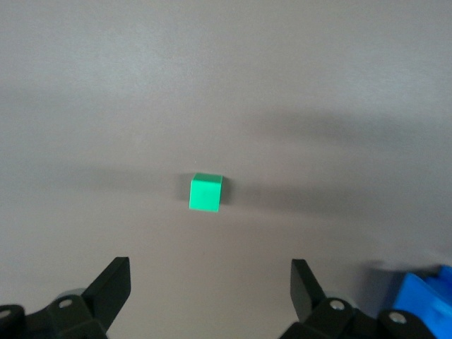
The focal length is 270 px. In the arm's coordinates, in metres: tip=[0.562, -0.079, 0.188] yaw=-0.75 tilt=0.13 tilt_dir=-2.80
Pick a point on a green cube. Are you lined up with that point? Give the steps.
Green cube: at (206, 193)
Going straight down, the gripper lands at: (228, 191)
Error right in the picture ≈ -0.025 m
Error up in the picture ≈ 0.007 m
Picture right, in the arm's axes = (cos(yaw), sin(yaw)) = (cos(-0.75), sin(-0.75)) = (0.732, -0.682)
Picture up, in the arm's axes = (-sin(yaw), cos(yaw)) = (0.682, 0.732)
Move = error right * picture right + error up * picture up = -0.025 * (0.732, -0.682) + 0.007 * (0.682, 0.732) = (-0.014, 0.022) m
New position = tip + move = (0.562, -0.079) + (-0.014, 0.022) = (0.548, -0.057) m
Distance to move = sqrt((-0.014)^2 + 0.022^2) = 0.026 m
Lined up (within 0.02 m)? 0.026 >= 0.02, so no
